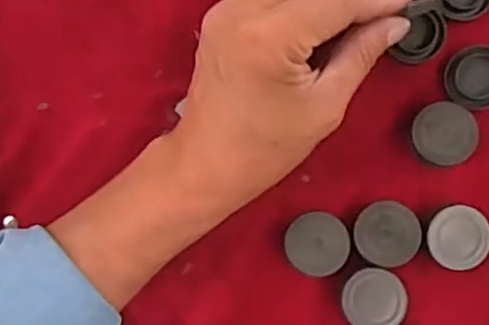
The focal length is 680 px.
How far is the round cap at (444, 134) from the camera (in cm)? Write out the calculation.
Edges: (410, 134), (479, 134)
Physical span ≈ 3.6 cm
Apparent span = 479 − 410 = 69 px
Depth = focal length × physical span ÷ apparent span = 680 × 3.6 ÷ 69 = 35.5 cm
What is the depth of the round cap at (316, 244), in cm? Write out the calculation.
Edges: (282, 244), (351, 244)
Physical span ≈ 3.6 cm
Apparent span = 351 − 282 = 69 px
Depth = focal length × physical span ÷ apparent span = 680 × 3.6 ÷ 69 = 35.5 cm
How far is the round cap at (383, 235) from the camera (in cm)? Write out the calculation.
Edges: (352, 235), (422, 235)
Physical span ≈ 3.7 cm
Apparent span = 422 − 352 = 70 px
Depth = focal length × physical span ÷ apparent span = 680 × 3.7 ÷ 70 = 35.9 cm
